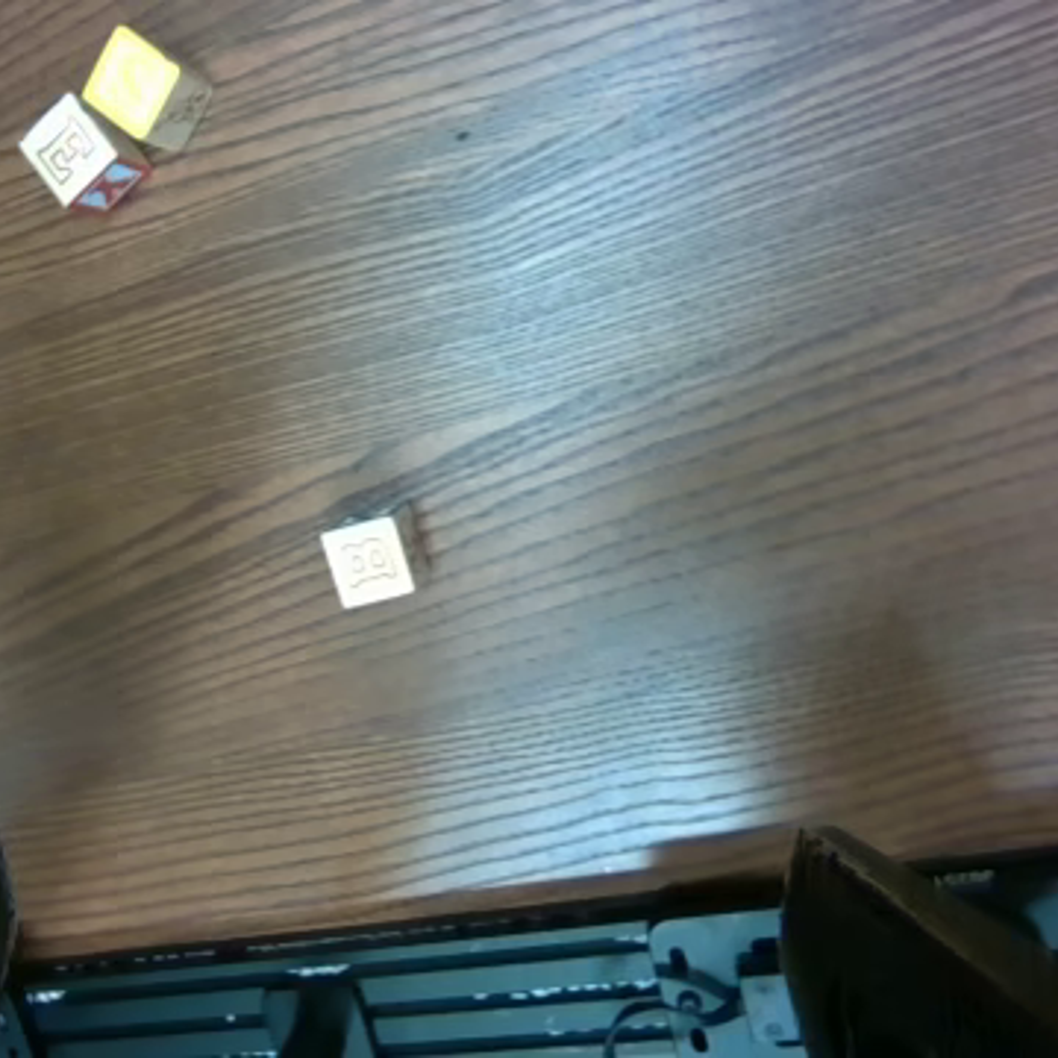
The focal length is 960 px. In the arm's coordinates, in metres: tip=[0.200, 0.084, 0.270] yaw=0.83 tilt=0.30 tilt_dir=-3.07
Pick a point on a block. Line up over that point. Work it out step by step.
Block: pixel (148, 92)
Spot straight below the gripper: (560, 459)
Gap right in the image ≈ -0.150 m
Gap up in the image ≈ 0.133 m
Image right, in the arm's axes = (cos(yaw), sin(yaw)) = (cos(0.83), sin(0.83)) = (0.675, 0.738)
Image up, in the arm's axes = (-sin(yaw), cos(yaw)) = (-0.738, 0.675)
Move = gap right × image right + gap up × image up = -0.150 × (0.675, 0.738) + 0.133 × (-0.738, 0.675) = (-0.199, -0.021) m
New position = tip + move = (0.200, 0.084) + (-0.199, -0.021) = (0.001, 0.063) m
Length of the move = √((-0.199)² + (-0.021)²) = 0.200 m
Lined up to begin with (within 0.02 m)? 0.200 ≥ 0.02, so no
